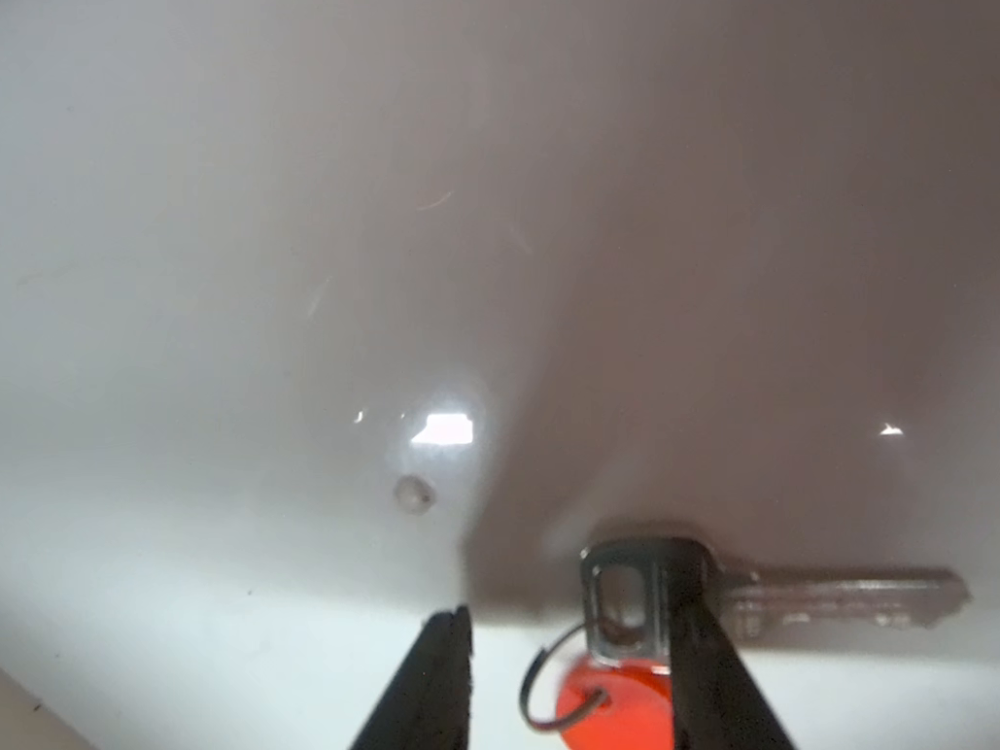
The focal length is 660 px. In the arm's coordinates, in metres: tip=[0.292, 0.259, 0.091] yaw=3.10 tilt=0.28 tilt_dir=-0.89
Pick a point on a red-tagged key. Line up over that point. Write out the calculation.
Red-tagged key: pixel (623, 596)
Spot straight below the gripper: (569, 626)
Gap right in the image ≈ 0.009 m
Gap up in the image ≈ 0.007 m
Image right, in the arm's axes = (cos(yaw), sin(yaw)) = (cos(3.10), sin(3.10)) = (-0.999, 0.042)
Image up, in the arm's axes = (-sin(yaw), cos(yaw)) = (-0.042, -0.999)
Move = gap right × image right + gap up × image up = 0.009 × (-0.999, 0.042) + 0.007 × (-0.042, -0.999) = (-0.009, -0.007) m
Goal = tip + move = (0.292, 0.259) + (-0.009, -0.007) = (0.283, 0.252) m
Length of the move = √((-0.009)² + (-0.007)²) = 0.011 m
Lined up before the move (within 0.02 m)? 0.011 < 0.02, so yes
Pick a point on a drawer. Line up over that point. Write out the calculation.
Drawer: pixel (95, 274)
Spot straight below the gripper: (569, 626)
Gap right in the image ≈ -0.067 m
Gap up in the image ≈ 0.050 m
Image right, in the arm's axes = (cos(yaw), sin(yaw)) = (cos(3.10), sin(3.10)) = (-0.999, 0.042)
Image up, in the arm's axes = (-sin(yaw), cos(yaw)) = (-0.042, -0.999)
Move = gap right × image right + gap up × image up = -0.067 × (-0.999, 0.042) + 0.050 × (-0.042, -0.999) = (0.065, -0.053) m
Goal = tip + move = (0.292, 0.259) + (0.065, -0.053) = (0.357, 0.206) m
Length of the move = √(0.065² + (-0.053)²) = 0.084 m
Lined up before the move (within 0.02 m)? 0.084 ≥ 0.02, so no
